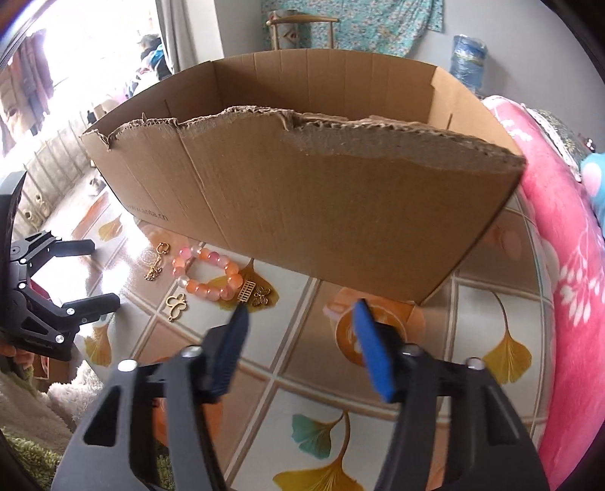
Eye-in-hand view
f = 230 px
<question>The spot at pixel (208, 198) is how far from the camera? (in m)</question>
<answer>roughly 0.12 meters</answer>
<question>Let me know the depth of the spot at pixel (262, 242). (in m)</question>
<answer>roughly 0.14 meters</answer>
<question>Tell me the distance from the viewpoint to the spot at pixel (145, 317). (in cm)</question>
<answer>roughly 14 centimeters</answer>
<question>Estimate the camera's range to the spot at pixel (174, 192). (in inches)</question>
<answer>roughly 5 inches</answer>
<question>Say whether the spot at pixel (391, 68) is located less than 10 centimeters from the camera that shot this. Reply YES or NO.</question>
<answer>NO</answer>
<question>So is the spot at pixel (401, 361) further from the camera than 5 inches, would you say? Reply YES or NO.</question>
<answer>NO</answer>
